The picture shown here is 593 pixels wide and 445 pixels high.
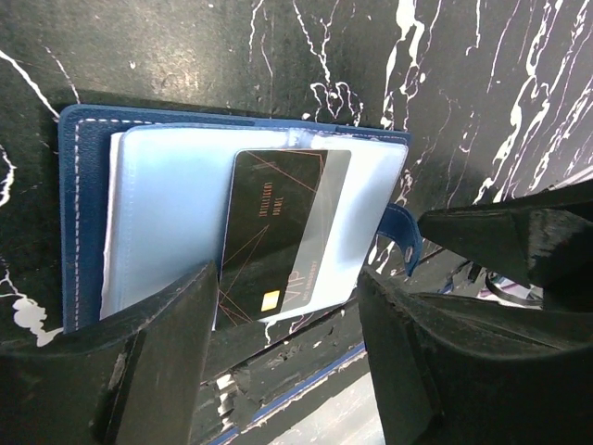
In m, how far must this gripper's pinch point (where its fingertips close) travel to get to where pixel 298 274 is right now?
0.028

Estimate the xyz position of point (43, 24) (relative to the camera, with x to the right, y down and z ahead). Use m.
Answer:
(-0.058, -0.047, 0.084)

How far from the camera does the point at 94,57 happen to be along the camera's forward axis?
94mm

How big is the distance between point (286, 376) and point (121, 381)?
0.684 ft

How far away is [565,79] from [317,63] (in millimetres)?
258

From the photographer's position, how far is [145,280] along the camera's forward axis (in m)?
0.127

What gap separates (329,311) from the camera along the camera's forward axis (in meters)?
0.243

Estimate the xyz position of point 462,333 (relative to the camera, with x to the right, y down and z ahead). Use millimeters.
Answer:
(38, 24, 80)

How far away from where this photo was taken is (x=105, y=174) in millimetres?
106

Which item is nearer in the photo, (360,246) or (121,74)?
(121,74)

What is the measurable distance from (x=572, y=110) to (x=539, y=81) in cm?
10.4

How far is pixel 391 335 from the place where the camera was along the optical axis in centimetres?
9.9

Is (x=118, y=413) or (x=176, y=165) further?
(x=176, y=165)

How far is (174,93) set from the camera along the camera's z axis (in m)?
0.111

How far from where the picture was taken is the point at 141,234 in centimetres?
11.8

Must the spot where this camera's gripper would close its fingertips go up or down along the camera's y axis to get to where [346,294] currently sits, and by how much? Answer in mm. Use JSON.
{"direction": "down", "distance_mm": 21}

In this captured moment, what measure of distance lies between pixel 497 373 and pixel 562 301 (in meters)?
0.174

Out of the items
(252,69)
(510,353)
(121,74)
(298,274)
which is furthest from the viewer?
(298,274)

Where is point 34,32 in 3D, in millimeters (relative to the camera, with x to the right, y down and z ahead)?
(-60, -45, 84)

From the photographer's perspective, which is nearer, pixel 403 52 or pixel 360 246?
pixel 403 52

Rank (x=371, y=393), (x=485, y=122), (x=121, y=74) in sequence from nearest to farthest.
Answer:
1. (x=121, y=74)
2. (x=485, y=122)
3. (x=371, y=393)

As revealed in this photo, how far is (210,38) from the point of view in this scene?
10.9 cm

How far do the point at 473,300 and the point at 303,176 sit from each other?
87 mm

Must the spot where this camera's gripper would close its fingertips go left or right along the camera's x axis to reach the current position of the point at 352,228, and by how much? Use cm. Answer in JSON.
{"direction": "right", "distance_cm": 3.3}

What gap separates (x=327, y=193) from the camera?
6.20 inches

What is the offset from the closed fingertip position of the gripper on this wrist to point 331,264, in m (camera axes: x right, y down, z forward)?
(0.023, 0.001, 0.037)

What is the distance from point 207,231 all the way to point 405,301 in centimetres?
7.2
